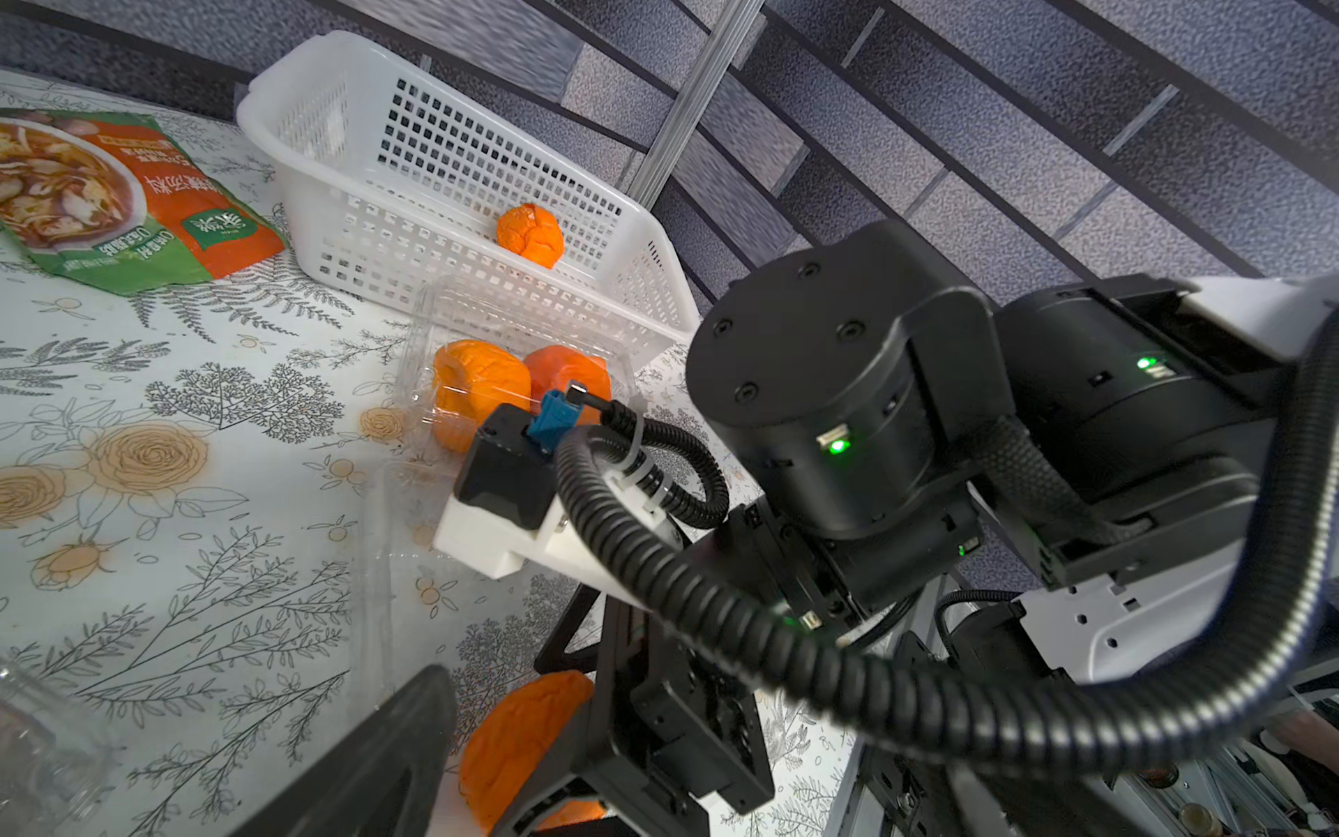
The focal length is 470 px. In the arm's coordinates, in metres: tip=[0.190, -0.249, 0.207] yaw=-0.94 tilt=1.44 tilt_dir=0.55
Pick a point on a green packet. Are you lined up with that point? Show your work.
Green packet: at (118, 187)
Going straight down, the gripper lands at: (510, 823)
Error right in the picture ~ -0.312 m
Error up in the picture ~ 0.268 m
Picture right, in the arm's axes = (cos(yaw), sin(yaw)) = (cos(-0.94), sin(-0.94)) = (0.590, -0.808)
Picture up, in the arm's axes = (-sin(yaw), cos(yaw)) = (0.808, 0.590)
Move = error right * picture right + error up * picture up = -0.312 * (0.590, -0.808) + 0.268 * (0.808, 0.590) = (0.032, 0.410) m
New position = tip + move = (0.190, -0.249) + (0.032, 0.410) = (0.222, 0.161) m
Distance to move = sqrt(0.032**2 + 0.410**2) = 0.411 m
Lined up (within 0.02 m)? 0.411 >= 0.02, so no
